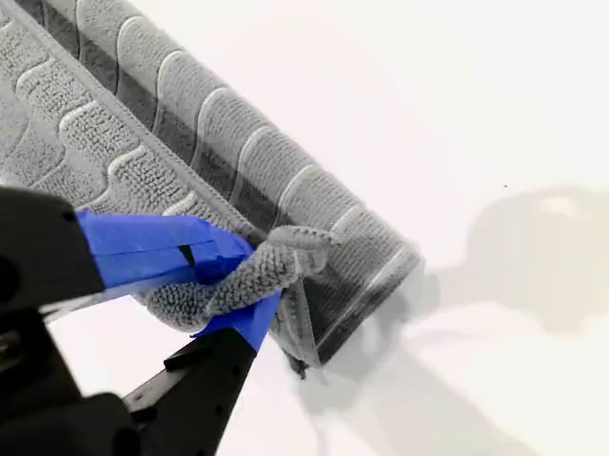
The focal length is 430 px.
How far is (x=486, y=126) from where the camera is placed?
16.0 centimetres

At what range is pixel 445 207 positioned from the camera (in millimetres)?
174

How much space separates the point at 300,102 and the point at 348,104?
21mm

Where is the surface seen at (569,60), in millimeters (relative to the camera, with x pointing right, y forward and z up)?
(88, 146, 57)

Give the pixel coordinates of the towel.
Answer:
(239, 153)

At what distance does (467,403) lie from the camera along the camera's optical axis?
0.618 ft

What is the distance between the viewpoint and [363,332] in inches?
7.79

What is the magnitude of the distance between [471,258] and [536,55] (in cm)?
7.8

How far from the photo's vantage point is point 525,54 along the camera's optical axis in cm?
14.9

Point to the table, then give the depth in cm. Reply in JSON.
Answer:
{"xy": [457, 85], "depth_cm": 16.0}

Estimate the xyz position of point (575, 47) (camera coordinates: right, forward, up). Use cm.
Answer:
(8.9, 14.4, 6.1)

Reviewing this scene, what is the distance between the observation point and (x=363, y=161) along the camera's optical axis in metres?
0.179

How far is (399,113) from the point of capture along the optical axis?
0.557 feet

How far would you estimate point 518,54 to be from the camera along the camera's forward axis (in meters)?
0.150

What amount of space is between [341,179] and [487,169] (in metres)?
0.058

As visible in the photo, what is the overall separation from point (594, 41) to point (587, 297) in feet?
0.307
